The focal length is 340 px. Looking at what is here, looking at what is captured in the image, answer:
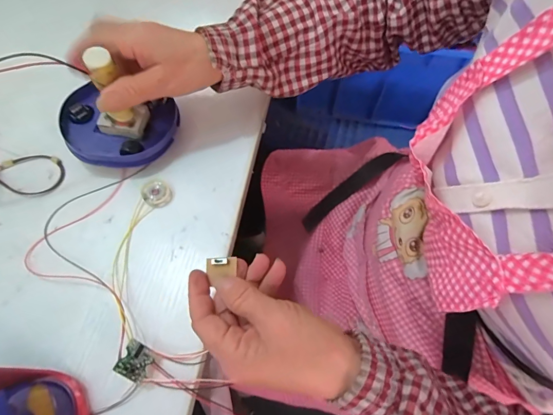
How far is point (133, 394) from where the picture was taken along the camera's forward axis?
0.262 metres

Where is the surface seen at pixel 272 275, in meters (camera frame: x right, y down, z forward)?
(-0.003, 0.054, 0.266)

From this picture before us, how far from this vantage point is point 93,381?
26.6cm

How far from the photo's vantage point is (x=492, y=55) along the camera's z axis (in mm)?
225

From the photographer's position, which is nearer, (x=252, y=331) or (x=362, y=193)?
(x=252, y=331)

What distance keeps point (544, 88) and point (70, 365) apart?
39.1 centimetres

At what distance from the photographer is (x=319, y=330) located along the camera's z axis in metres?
0.217

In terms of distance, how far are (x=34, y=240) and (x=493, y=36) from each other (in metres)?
0.411

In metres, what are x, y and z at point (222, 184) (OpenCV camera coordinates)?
(-0.056, -0.024, 0.348)

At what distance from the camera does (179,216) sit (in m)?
0.329

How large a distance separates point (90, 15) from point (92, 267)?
1.604 feet

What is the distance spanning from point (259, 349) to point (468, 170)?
190 millimetres

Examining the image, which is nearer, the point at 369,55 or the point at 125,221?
the point at 125,221

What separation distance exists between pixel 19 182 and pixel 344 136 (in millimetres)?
684

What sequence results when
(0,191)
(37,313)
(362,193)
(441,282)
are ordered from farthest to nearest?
(362,193), (0,191), (37,313), (441,282)

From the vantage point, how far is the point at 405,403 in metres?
0.206

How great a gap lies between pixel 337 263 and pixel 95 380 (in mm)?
365

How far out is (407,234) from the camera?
0.334 meters

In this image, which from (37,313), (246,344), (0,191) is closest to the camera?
(246,344)

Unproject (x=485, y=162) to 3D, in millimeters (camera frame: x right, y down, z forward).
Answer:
(145, -31, 234)

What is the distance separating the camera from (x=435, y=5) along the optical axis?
301 mm

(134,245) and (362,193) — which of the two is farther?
(362,193)

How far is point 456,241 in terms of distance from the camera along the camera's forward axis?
9.22 inches
